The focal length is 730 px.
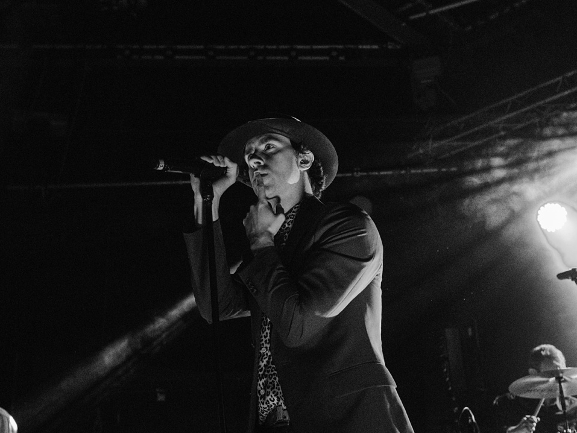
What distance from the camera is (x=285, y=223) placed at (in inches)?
95.7

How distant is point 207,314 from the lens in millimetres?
2294

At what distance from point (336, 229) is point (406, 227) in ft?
20.9

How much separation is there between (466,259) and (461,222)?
0.44m

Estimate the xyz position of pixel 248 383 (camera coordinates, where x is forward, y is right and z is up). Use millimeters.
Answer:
(7204, -391, -1650)

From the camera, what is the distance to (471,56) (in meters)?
6.77

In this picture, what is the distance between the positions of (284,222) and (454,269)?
6.40 meters

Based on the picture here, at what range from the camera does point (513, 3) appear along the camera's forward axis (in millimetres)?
6203

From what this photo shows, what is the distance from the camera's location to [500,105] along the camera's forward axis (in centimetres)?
703

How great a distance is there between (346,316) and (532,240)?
665cm

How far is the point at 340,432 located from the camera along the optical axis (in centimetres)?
182

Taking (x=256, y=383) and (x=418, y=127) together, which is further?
(x=418, y=127)

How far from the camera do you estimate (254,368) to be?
2129 millimetres

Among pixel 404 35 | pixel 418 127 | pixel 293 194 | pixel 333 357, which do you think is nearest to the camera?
pixel 333 357

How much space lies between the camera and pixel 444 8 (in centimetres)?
639

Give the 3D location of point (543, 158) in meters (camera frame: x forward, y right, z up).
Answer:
(7.90, 2.77, 0.62)

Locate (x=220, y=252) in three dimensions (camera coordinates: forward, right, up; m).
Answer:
(2.34, -0.22, -0.11)

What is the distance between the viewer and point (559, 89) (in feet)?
21.9

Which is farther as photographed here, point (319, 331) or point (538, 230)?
point (538, 230)

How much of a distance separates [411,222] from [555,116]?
203 cm

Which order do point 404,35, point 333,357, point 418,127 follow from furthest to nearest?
point 418,127 → point 404,35 → point 333,357

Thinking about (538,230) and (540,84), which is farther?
(538,230)

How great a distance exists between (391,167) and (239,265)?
223 inches
